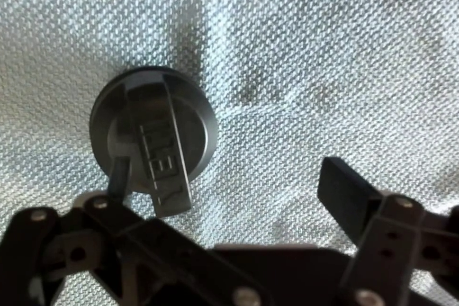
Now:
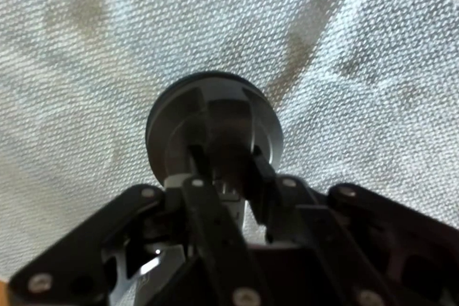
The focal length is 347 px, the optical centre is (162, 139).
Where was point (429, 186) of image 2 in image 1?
[391, 173]
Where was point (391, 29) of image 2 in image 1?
[270, 41]
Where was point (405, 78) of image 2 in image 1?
[310, 81]
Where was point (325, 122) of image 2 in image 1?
[251, 156]
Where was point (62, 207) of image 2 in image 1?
out of view
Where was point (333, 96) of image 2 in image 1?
[246, 127]
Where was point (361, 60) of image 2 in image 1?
[256, 83]
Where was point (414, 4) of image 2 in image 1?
[280, 8]
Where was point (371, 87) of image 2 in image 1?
[280, 105]
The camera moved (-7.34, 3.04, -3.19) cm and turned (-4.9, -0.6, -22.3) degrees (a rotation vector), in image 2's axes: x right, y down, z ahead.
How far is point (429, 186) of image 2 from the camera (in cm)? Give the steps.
In image 1: (391, 173)
Lens distortion: small
With the camera's turn undone = (391, 173) rotated by (4.9, 0.6, 22.3) degrees = (368, 228)
Parallax in x = 368 - 429 = -61 px
Pixels from centre = 368 - 162 = 206 px
Depth = (focal length × move right - pixels from centre × move ahead) / parallax = (347 × (-7.34) - 206 × (-3.19)) / (-61) = (-2546.98 - (-657.14)) / (-61) = -1889.84 / (-61) = 31.0 cm
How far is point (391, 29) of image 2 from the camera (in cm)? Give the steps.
In image 1: (270, 41)
Lens distortion: small
With the camera's turn undone = (270, 41) rotated by (4.9, 0.6, 22.3) degrees = (312, 59)
Parallax in x = 312 - 391 = -79 px
Pixels from centre = 312 - 162 = 150 px
Depth = (focal length × move right - pixels from centre × move ahead) / parallax = (347 × (-7.34) - 150 × (-3.19)) / (-79) = (-2546.98 - (-478.5)) / (-79) = -2068.48 / (-79) = 26.2 cm
